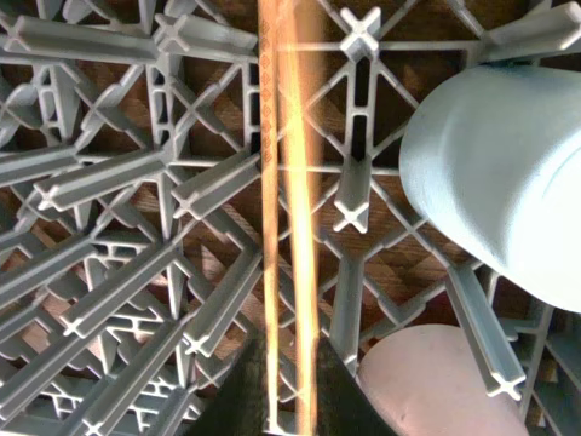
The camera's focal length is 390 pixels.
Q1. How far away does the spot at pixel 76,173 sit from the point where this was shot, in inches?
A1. About 6.0 in

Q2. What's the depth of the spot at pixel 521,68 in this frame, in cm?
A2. About 13.3 cm

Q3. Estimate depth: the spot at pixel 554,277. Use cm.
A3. About 9.9 cm

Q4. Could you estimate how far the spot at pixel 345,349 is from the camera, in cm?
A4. About 14.1 cm

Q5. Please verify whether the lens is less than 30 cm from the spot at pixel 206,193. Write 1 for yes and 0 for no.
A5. 1

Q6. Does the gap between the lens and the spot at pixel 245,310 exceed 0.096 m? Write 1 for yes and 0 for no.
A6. 1

